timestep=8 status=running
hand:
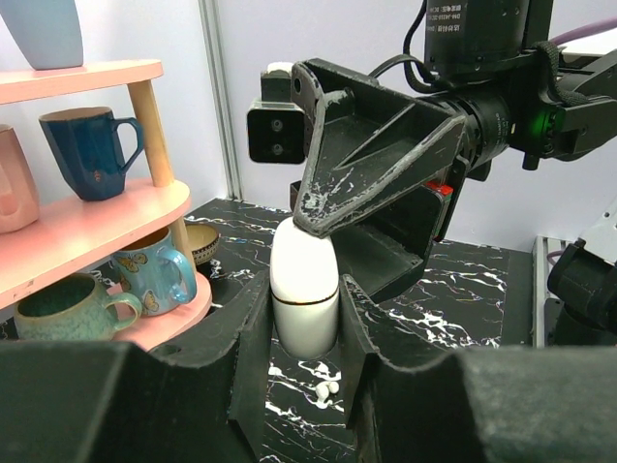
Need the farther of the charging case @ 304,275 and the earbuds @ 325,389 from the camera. The earbuds.
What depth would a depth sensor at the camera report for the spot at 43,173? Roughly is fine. 61 centimeters.
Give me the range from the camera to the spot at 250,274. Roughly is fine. 68 centimeters.
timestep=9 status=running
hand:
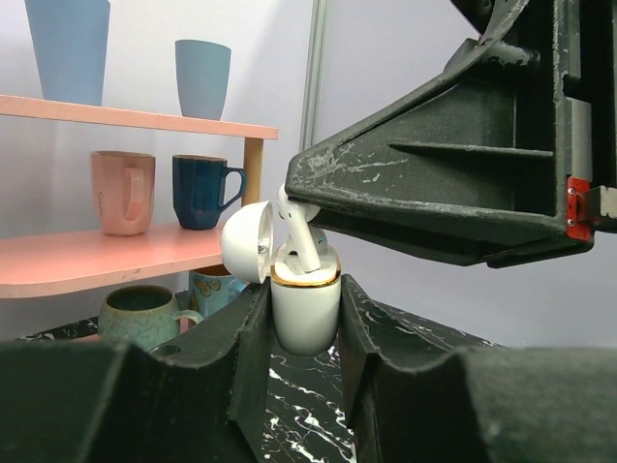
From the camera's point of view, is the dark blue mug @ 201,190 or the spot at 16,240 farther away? The dark blue mug @ 201,190.
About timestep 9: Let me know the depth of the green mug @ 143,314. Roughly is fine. 48 centimeters.
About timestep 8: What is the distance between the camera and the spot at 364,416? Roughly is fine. 7 centimeters.
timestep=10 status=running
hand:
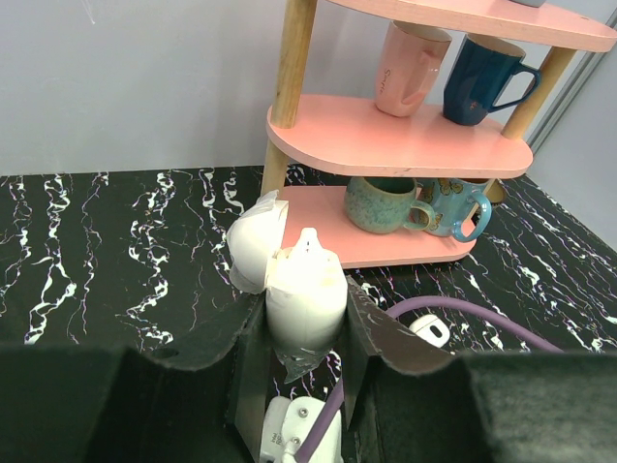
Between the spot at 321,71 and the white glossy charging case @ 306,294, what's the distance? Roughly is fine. 60 centimeters.
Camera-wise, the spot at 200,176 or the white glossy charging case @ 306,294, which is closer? The white glossy charging case @ 306,294.
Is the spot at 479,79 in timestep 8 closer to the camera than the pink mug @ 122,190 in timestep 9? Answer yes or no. Yes.
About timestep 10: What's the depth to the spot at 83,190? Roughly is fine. 59 centimeters.
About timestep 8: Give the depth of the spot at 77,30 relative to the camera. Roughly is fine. 43 centimeters.
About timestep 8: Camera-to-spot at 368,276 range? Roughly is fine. 18 centimeters.
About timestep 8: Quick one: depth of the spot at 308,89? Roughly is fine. 19 centimeters.
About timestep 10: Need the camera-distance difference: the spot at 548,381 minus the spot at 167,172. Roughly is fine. -62 centimeters.
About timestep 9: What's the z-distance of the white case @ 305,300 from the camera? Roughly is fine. 11 centimeters.
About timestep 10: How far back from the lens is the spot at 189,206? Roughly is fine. 61 centimeters.
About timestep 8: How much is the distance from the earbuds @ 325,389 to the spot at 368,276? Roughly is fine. 32 centimeters.
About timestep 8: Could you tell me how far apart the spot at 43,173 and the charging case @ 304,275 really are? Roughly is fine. 66 centimeters.
